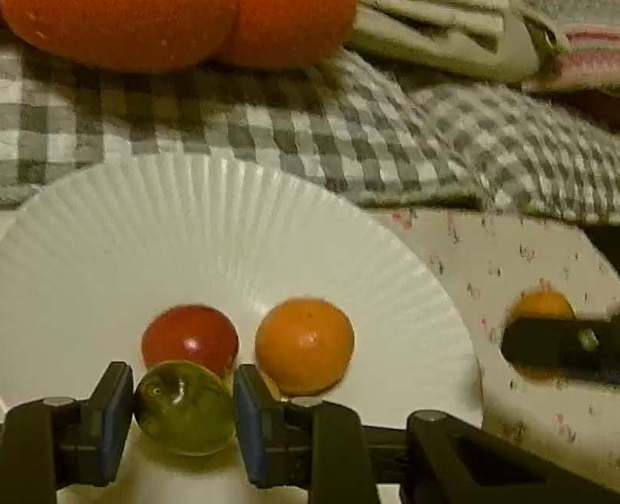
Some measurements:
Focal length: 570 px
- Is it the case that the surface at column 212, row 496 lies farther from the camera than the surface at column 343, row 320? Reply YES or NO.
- NO
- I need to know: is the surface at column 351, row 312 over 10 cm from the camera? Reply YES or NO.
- YES
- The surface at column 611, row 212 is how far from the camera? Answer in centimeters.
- around 55.2 cm
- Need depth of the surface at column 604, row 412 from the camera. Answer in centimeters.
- around 32.0 cm
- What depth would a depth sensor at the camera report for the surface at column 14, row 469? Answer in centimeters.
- around 7.1 cm
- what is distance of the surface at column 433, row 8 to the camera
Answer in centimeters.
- around 52.7 cm
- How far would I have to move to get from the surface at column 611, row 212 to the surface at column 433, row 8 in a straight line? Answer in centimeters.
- around 28.1 cm
